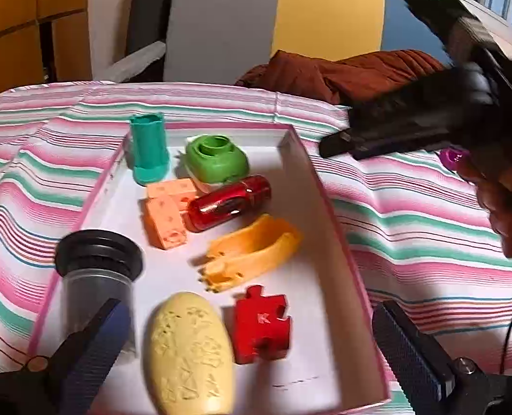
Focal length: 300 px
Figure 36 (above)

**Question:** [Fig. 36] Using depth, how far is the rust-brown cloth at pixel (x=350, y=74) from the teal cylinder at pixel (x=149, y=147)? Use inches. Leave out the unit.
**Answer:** 17.6

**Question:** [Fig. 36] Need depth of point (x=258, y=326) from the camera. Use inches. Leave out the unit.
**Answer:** 6.2

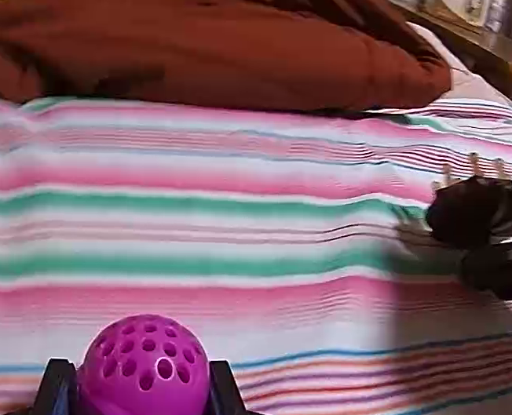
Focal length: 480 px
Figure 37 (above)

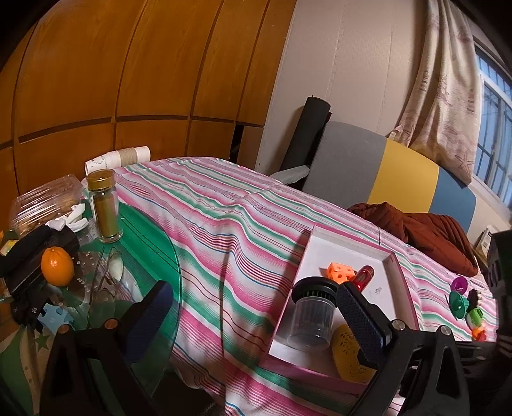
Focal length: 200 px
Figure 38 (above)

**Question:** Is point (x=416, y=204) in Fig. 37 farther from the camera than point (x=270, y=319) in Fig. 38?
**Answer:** Yes.

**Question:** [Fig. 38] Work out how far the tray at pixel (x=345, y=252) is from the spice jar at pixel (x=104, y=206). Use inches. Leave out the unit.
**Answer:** 16.4

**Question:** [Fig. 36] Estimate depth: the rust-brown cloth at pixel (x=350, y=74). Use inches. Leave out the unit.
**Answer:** 21.1

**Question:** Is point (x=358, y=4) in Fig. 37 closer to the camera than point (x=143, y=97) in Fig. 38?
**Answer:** Yes.

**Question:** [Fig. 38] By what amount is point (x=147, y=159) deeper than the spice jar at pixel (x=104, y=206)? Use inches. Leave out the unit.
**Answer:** 15.8

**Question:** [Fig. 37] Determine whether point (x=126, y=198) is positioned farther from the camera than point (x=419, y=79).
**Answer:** No.

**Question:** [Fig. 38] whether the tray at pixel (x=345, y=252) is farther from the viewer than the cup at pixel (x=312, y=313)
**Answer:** Yes.

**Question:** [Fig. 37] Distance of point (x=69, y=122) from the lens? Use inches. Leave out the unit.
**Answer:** 11.3

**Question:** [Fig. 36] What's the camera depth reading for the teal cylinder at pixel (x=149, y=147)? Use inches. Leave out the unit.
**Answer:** 10.7

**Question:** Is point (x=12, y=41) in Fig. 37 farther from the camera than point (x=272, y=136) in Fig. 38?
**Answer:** No.

